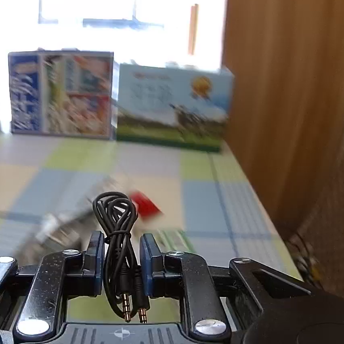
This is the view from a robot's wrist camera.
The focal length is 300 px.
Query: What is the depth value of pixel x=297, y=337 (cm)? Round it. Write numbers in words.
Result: five centimetres
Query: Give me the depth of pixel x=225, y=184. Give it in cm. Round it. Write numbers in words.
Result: sixty-two centimetres
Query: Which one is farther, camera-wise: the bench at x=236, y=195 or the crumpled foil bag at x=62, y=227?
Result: the bench
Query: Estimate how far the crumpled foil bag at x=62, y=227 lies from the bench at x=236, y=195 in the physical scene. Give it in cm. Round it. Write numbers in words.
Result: thirty-five centimetres
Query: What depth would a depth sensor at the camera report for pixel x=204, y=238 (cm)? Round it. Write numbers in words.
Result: forty-six centimetres
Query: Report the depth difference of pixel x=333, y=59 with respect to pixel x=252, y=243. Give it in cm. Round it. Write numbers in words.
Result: thirty-five centimetres
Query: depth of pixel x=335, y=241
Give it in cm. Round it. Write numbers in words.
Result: eighty-two centimetres
